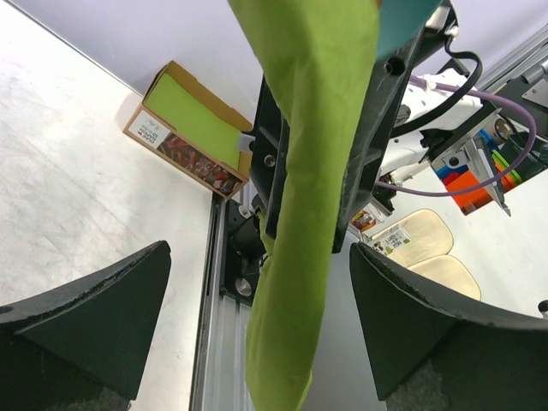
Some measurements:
For my depth test, please say which of point (402, 140) and point (14, 257) is the farther object.
point (402, 140)
Estimate the distance from the camera to point (114, 74).
approx. 25.7 inches
Is point (61, 336) nearer to the camera than point (104, 162), or the other way round?
point (61, 336)
How far off is point (104, 162) from point (152, 100)?
approx. 6.7 inches
What's the distance to point (152, 100) from the camera position?
approx. 22.5 inches
Estimate depth: point (513, 288).
approx. 81.9 inches
Find the real distance, not the image one, between point (513, 288) and point (14, 257).
approx. 99.6 inches
